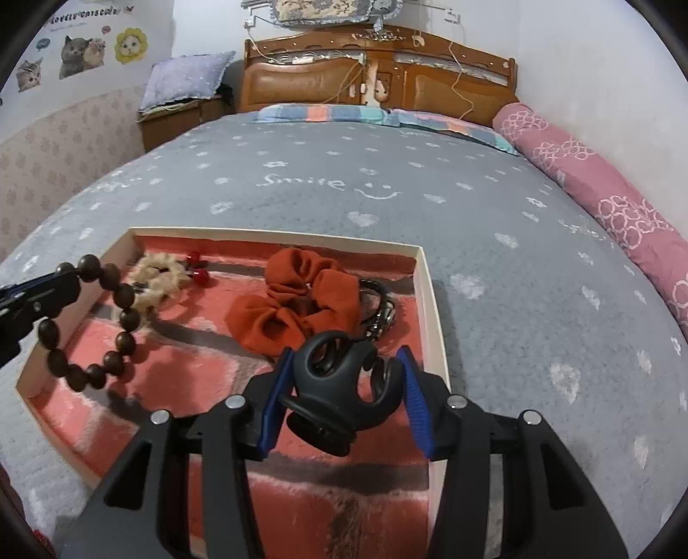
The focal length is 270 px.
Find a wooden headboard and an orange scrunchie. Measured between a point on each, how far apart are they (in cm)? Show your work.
Wooden headboard: pixel (352, 65), depth ~ 118.4 cm
Orange scrunchie: pixel (278, 321), depth ~ 15.0 cm
Gap across the image ~ 131.4 cm
Depth gap = 118.4 - 15.0 = 103.4 cm
Straight-line distance = sqrt(gap across the image**2 + depth gap**2) = sqrt(131.4**2 + 103.4**2) = 167.2 cm
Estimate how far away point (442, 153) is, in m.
0.711
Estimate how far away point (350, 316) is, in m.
0.164
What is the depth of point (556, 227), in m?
0.383
